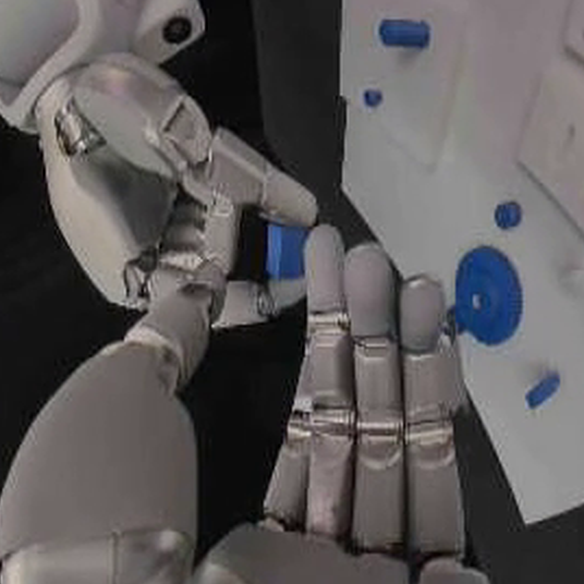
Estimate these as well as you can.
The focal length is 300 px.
distance camera point (491,258)
Measure in centimeters. Just the number.
19.5
Distance of point (478,365) from camera < 32 centimetres? Write 1 for yes and 0 for no.
1
In terms of distance to the camera, which is greater: point (489,127) or point (38,242)?
point (38,242)
Compute the norm of the vector from point (489,127) to point (491,258). Measure in centimeters. Just the number.
7.3
What's the depth to point (391,164) in centimeters? Just the number.
30.0
which one closer to camera, point (436,59) or point (386,112)?
point (436,59)
